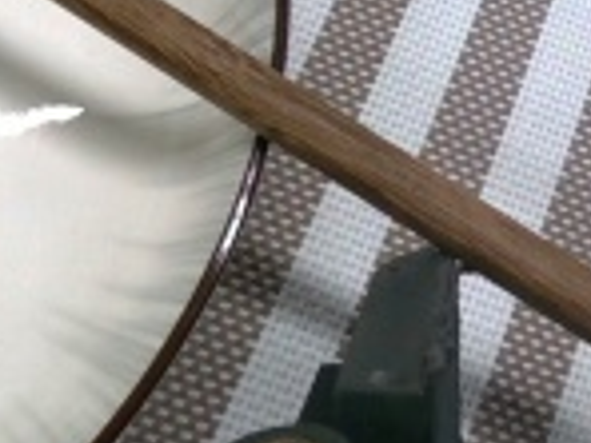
For the spot at pixel <205, 321> and the chopstick located at <253, 89>, which is farther from the camera? The spot at pixel <205, 321>
For the spot at pixel <33, 393> and the spot at pixel <373, 245>, which is farther from the camera? The spot at pixel <373, 245>
For the spot at pixel <197, 33> and the spot at pixel <113, 261>, which is farther from the camera? The spot at pixel <113, 261>
Straight-line distance, the chopstick located at <253, 89> to the spot at pixel <373, 245> in centimetres? A rough figure will do. 5 cm
Depth of the spot at pixel <269, 401> from the viewer in centimetres? A rough figure will do. 13 cm
Camera-to-spot at pixel <17, 293> range in centimetres? A rough figure will do. 12 cm
